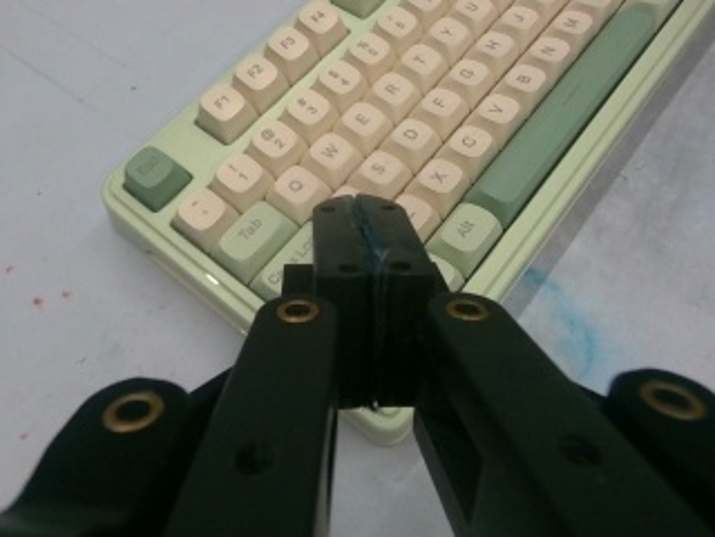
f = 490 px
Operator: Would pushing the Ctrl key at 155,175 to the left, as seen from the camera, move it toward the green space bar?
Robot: No.
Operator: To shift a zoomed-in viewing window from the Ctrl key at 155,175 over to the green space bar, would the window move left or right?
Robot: Right.
